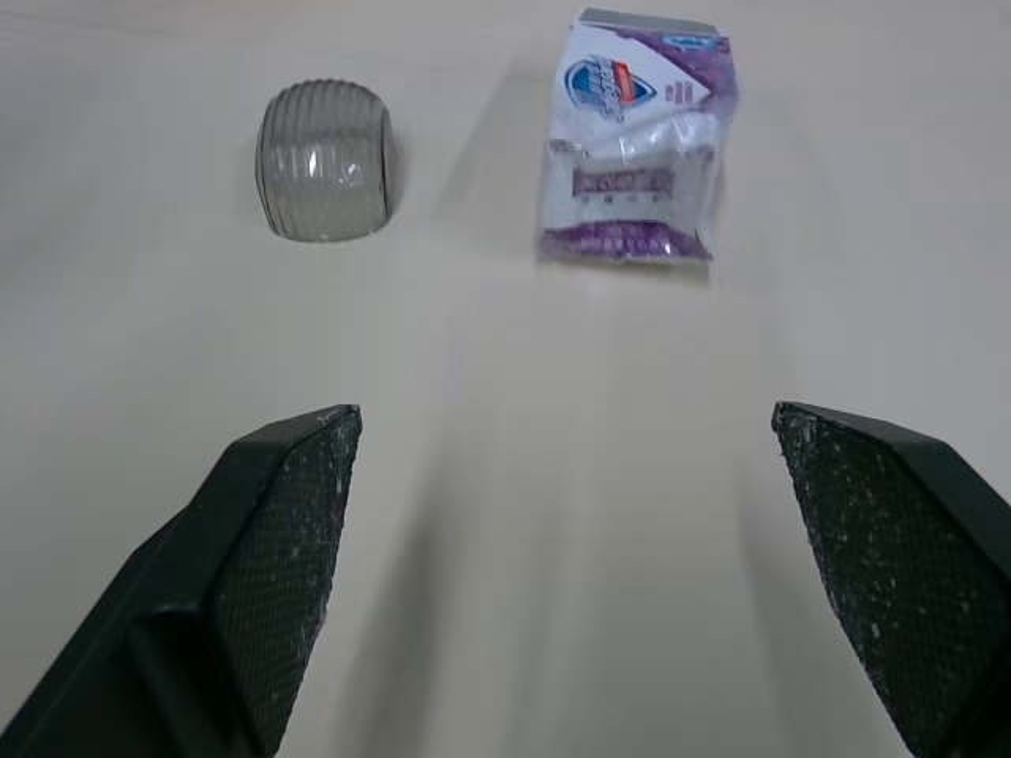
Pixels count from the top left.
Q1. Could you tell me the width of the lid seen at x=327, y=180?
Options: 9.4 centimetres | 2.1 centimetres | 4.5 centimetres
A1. 4.5 centimetres

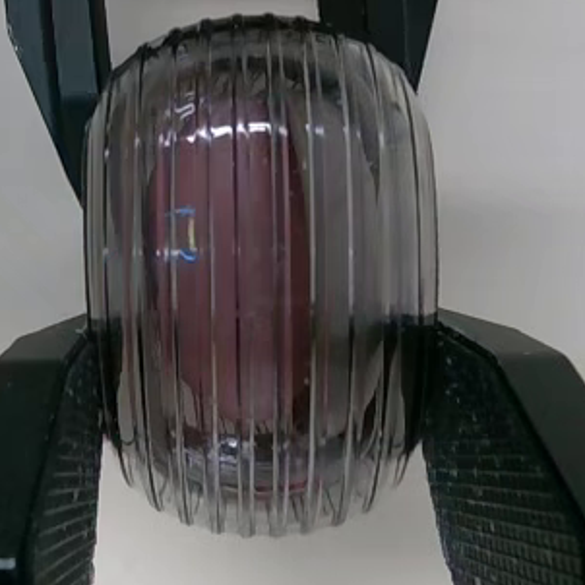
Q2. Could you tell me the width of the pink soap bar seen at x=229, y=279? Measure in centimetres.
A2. 1.7 centimetres

